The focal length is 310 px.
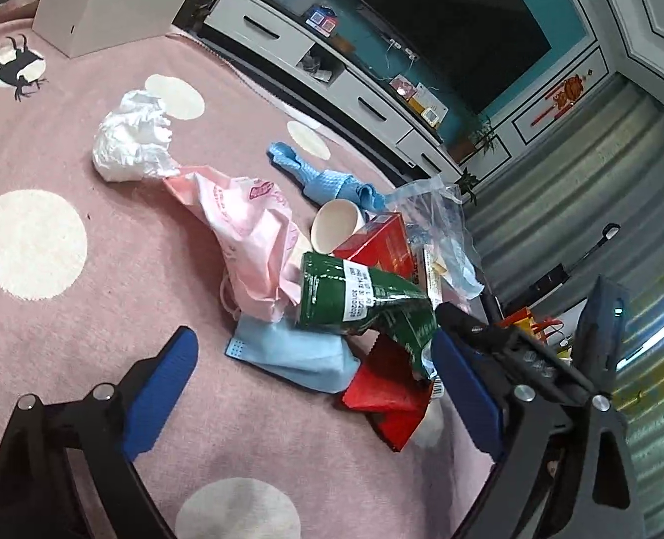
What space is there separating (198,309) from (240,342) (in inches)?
1.31

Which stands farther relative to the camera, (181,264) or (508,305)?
(508,305)

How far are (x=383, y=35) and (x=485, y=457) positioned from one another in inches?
83.67

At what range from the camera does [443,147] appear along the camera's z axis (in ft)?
6.876

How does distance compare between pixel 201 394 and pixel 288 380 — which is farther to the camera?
pixel 288 380

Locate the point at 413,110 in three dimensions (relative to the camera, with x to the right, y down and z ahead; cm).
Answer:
(56.5, -105.0, 181.9)

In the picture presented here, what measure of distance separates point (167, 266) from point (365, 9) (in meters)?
2.035

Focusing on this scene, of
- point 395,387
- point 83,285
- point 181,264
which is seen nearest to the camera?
point 83,285

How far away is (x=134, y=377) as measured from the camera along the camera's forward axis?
7.5 cm

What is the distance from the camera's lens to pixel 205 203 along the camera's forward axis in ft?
0.504

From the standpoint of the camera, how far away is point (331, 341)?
175 mm

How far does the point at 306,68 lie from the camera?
5.013 feet

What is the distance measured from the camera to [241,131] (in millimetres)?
303

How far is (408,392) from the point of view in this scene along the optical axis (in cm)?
21.0

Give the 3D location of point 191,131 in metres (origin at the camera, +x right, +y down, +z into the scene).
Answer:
(-0.132, -0.129, 0.249)

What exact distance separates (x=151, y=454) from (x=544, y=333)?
171.9cm

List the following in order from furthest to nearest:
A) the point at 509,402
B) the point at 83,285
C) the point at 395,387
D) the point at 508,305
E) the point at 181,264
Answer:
the point at 508,305 → the point at 395,387 → the point at 181,264 → the point at 83,285 → the point at 509,402

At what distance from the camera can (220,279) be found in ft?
0.648

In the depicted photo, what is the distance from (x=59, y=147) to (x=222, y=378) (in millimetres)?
198

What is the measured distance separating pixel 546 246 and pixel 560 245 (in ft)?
0.400

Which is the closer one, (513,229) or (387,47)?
(387,47)

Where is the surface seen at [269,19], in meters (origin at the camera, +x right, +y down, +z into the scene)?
(-0.320, -1.340, 1.230)

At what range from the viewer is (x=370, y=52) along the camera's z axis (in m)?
1.633
